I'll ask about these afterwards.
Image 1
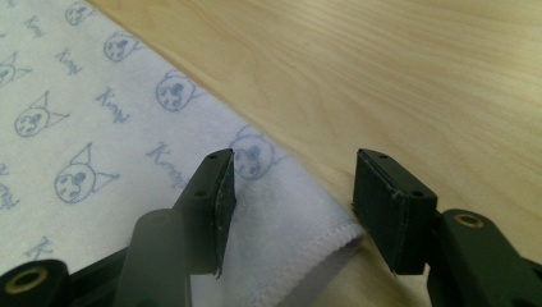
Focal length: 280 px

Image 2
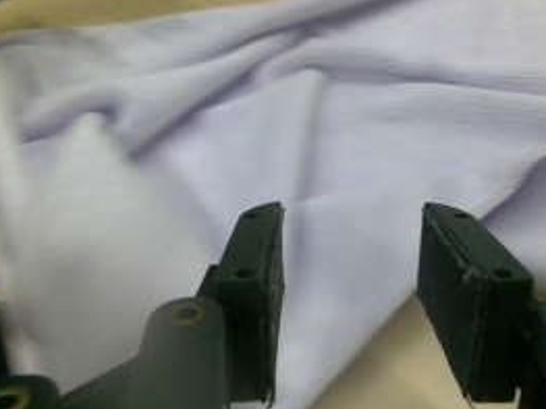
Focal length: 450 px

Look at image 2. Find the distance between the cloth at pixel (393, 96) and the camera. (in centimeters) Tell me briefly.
Maybe 23.1 centimetres.
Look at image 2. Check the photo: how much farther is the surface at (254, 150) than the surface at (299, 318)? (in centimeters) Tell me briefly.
The surface at (254, 150) is 6.2 centimetres farther back.
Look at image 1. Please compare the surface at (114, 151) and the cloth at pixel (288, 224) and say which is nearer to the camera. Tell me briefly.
The cloth at pixel (288, 224), it seems.
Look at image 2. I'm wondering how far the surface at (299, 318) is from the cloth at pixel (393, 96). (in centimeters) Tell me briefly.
They're about 12.6 centimetres apart.
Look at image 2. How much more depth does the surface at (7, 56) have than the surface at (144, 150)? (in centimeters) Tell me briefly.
Just about 7.2 centimetres.
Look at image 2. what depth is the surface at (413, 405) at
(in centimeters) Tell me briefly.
Maybe 14.9 centimetres.
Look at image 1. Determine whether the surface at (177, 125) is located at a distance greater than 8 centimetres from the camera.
Yes.
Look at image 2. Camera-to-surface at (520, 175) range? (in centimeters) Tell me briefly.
It's about 17.9 centimetres away.
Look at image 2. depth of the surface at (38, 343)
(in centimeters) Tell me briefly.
The surface at (38, 343) sits about 19.8 centimetres away.
